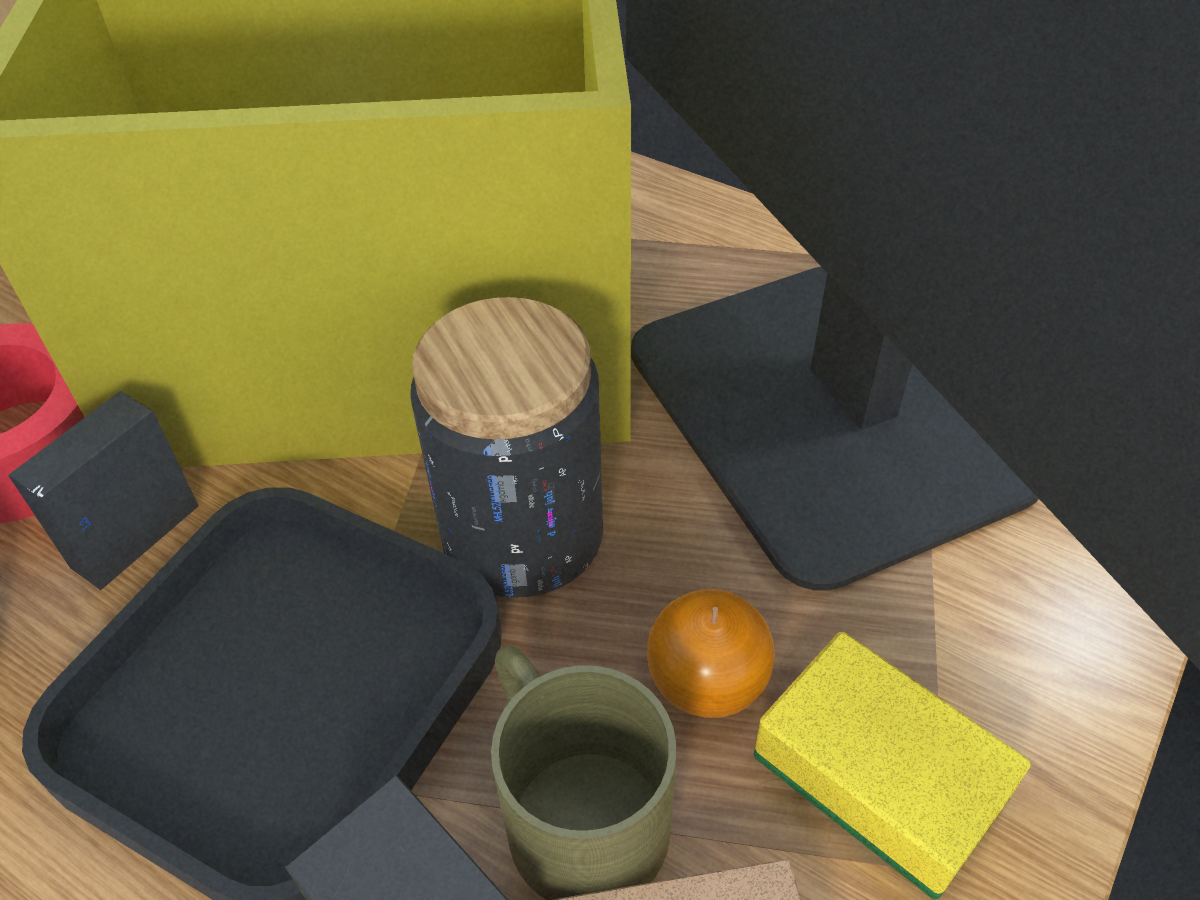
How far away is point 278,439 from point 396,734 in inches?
7.68

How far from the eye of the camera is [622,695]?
0.458 m

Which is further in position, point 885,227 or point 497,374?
point 885,227

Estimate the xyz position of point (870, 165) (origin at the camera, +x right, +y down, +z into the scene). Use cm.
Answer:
(12.8, -13.4, 51.6)

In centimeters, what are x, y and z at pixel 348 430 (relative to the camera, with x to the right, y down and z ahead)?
(-14.3, -1.1, 61.9)

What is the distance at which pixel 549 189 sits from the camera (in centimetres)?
50.5

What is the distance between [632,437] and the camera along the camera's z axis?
0.643m

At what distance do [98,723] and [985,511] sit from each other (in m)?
0.464

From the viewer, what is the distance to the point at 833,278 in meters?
0.583

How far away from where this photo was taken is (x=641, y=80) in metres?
2.506

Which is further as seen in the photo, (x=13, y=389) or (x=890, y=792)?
(x=13, y=389)

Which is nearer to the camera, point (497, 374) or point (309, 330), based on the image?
point (497, 374)

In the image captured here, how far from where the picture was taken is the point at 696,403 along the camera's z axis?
646mm

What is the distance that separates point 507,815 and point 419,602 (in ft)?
0.531

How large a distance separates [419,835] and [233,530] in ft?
0.769

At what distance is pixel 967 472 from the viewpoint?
0.608 meters

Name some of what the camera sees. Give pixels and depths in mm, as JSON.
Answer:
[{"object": "monitor", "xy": [958, 251], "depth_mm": 477}, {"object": "mug", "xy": [582, 776], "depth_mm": 501}]

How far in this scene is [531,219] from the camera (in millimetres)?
517
